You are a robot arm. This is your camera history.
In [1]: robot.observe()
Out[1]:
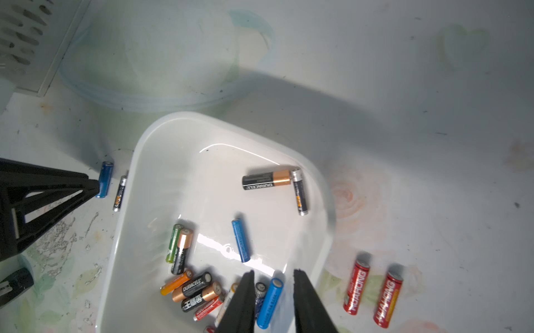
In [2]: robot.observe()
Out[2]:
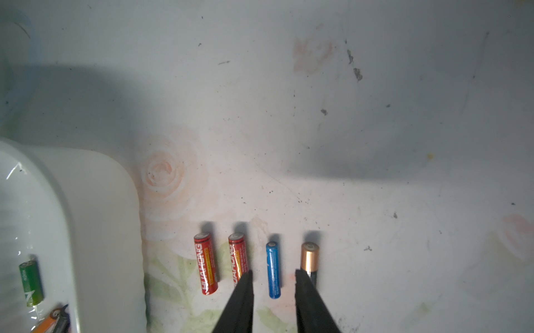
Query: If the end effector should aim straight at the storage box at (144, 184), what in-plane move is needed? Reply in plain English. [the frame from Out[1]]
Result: Jog 11 centimeters to the left and 0 centimeters up.
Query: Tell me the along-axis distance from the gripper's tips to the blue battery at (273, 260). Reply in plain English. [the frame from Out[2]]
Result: 4 centimeters more.
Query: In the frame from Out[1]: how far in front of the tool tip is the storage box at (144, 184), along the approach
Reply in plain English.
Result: Approx. 8 centimeters.
